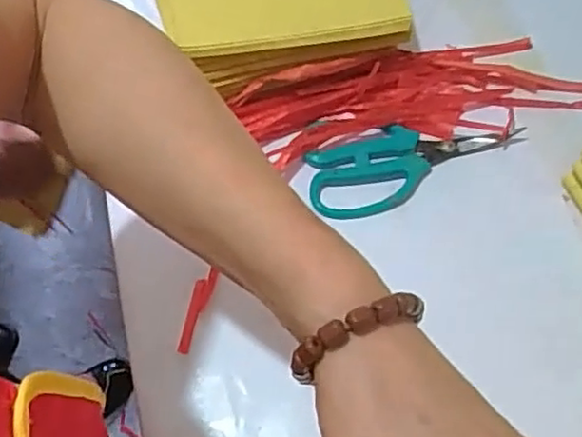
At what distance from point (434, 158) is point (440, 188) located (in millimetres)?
25

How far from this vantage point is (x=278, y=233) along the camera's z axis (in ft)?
0.759

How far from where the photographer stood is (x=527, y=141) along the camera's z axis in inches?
19.05

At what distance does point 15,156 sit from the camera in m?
0.733

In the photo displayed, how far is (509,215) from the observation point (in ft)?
1.513

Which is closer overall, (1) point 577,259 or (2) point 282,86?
(1) point 577,259

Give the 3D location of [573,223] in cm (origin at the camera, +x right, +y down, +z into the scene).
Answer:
(18.9, 0.3, 45.4)

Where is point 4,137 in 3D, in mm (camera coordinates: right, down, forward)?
(-305, -86, 716)

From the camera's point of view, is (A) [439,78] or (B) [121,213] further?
(A) [439,78]

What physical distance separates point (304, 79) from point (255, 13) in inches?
3.15

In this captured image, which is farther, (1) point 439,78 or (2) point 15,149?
(2) point 15,149

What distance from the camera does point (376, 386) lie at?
20.4 centimetres

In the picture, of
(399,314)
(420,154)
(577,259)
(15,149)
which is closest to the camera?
(399,314)

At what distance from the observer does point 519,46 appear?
1.746 ft

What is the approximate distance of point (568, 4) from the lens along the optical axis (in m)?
0.610

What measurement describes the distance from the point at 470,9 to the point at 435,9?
0.033 m

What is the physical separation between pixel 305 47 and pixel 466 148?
135 mm

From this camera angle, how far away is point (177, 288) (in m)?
0.441

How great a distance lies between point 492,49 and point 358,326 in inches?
15.11

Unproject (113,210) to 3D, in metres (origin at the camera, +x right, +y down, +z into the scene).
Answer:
(-0.122, -0.005, 0.461)

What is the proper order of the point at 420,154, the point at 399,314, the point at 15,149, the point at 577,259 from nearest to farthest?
the point at 399,314, the point at 577,259, the point at 420,154, the point at 15,149

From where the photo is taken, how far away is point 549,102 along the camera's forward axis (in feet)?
1.650

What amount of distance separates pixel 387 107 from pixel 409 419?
331 millimetres
